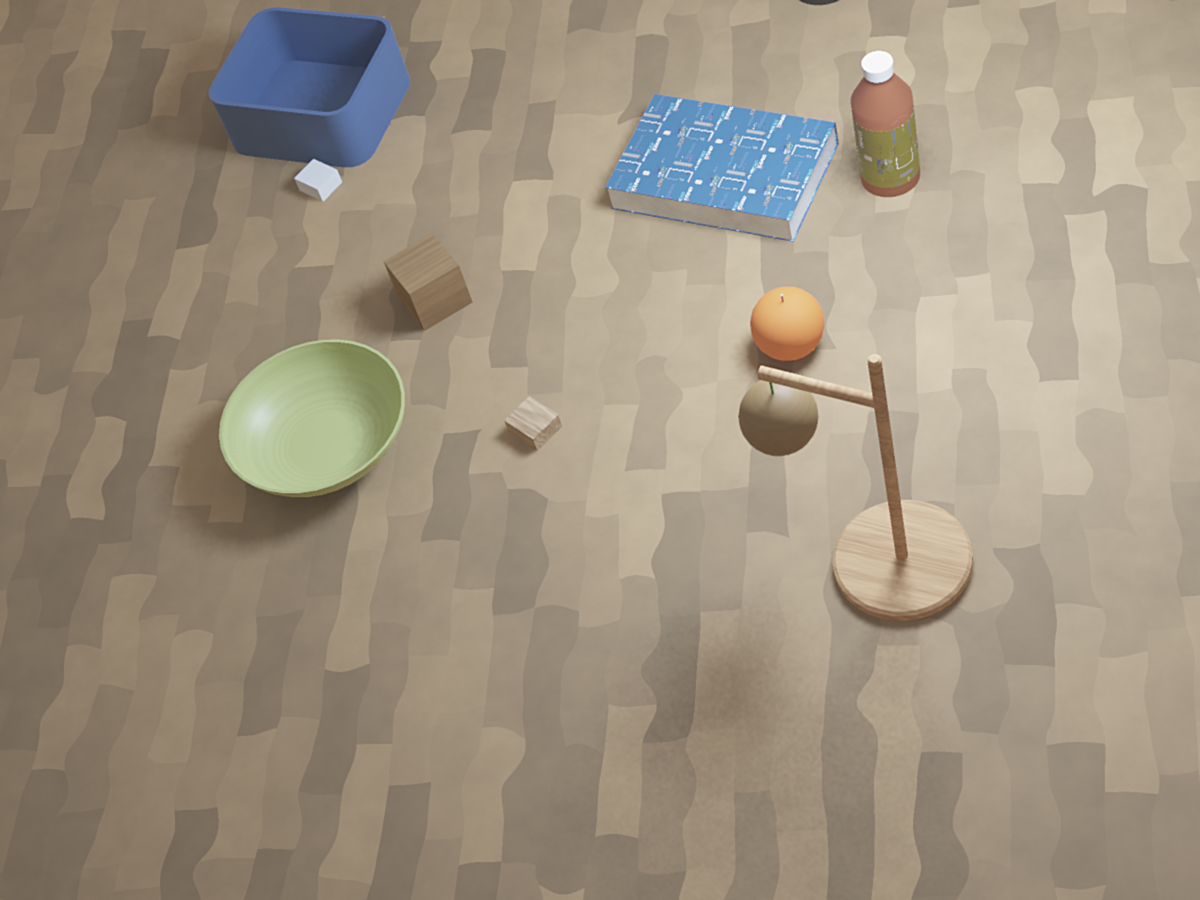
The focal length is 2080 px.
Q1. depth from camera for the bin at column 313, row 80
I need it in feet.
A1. approx. 8.1 ft

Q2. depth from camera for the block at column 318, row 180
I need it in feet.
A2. approx. 7.6 ft

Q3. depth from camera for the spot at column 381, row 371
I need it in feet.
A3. approx. 7.0 ft

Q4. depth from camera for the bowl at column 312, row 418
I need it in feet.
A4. approx. 7.0 ft

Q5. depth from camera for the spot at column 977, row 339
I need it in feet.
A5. approx. 6.7 ft

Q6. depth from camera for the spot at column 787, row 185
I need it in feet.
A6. approx. 7.1 ft

